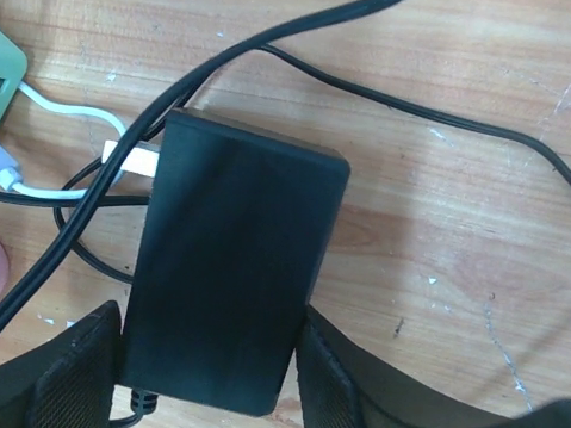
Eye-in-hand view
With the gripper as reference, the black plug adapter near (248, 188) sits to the right.
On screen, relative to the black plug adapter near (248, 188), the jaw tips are lower.
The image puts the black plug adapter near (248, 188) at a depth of 12 cm.
